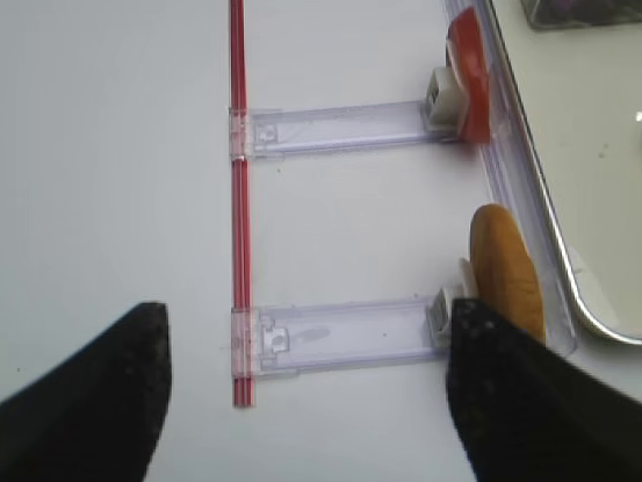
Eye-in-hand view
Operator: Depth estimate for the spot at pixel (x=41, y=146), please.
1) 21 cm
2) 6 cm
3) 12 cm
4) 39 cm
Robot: 4)
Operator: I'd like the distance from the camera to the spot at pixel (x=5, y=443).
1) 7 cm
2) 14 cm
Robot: 1)
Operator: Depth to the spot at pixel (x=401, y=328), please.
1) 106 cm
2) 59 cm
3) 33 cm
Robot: 3)
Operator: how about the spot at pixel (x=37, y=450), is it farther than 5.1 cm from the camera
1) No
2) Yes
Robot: 2)
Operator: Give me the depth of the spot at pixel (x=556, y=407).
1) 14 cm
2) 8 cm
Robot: 2)
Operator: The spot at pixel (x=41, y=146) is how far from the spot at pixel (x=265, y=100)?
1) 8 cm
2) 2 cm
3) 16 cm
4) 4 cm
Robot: 3)
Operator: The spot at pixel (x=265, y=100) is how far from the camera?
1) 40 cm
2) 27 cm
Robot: 1)
